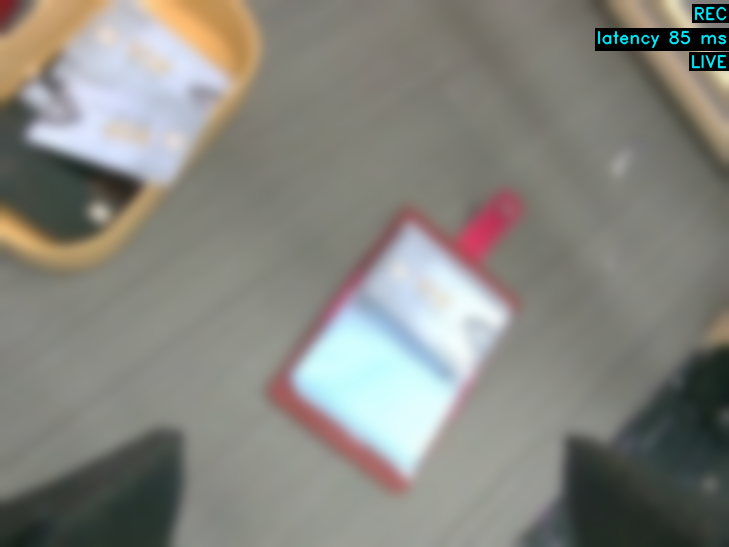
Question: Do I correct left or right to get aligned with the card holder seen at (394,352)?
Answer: It's right for the card holder seen at (394,352).

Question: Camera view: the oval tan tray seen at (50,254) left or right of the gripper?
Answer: It's left for the oval tan tray seen at (50,254).

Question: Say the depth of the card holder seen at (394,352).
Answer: The camera is 0.400 meters from the card holder seen at (394,352).

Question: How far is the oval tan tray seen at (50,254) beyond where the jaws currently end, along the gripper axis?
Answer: 0.161 meters from the fingertips.

